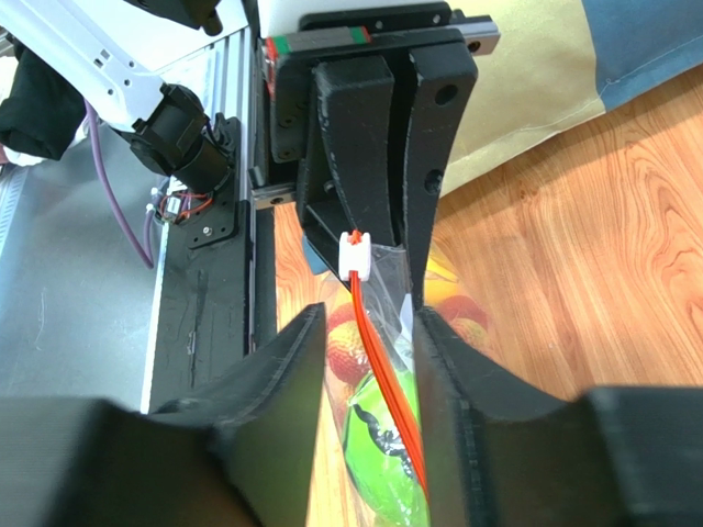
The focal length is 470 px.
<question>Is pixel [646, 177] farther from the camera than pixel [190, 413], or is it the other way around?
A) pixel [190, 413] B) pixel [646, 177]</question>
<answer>B</answer>
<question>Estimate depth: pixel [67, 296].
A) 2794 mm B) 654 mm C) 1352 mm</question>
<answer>B</answer>
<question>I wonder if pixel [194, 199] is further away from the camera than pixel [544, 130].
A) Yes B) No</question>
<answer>A</answer>
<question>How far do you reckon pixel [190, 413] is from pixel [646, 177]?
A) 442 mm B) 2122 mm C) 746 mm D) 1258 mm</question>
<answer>A</answer>
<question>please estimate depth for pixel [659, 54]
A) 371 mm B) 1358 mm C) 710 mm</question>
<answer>A</answer>
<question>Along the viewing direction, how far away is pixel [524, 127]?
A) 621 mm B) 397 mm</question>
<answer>B</answer>
